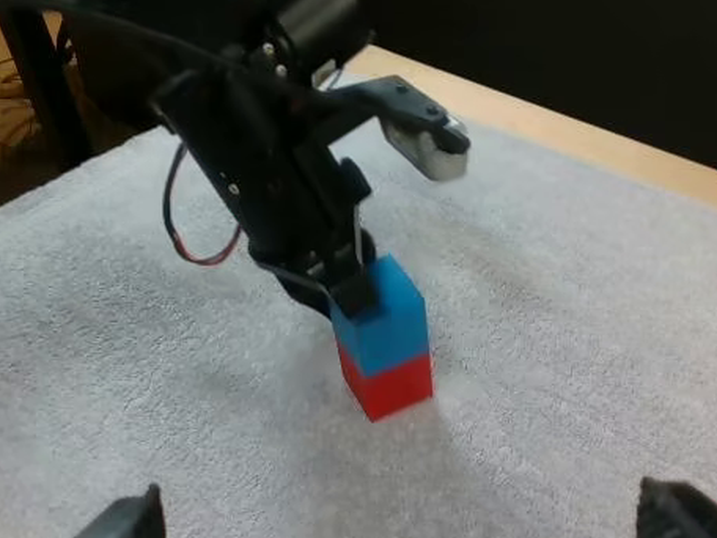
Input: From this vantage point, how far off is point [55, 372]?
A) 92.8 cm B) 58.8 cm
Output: B
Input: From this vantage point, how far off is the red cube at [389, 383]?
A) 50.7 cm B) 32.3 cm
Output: A
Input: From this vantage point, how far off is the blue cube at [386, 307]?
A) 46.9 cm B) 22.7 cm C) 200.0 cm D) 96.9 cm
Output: A
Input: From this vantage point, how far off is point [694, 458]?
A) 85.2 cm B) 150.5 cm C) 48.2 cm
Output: C
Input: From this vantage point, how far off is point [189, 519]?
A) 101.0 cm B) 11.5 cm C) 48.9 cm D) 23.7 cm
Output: C
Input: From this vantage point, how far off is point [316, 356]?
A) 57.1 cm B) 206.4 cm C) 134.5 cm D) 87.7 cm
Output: A
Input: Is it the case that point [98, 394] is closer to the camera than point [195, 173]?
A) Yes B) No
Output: A
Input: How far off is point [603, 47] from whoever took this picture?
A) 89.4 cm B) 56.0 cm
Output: A
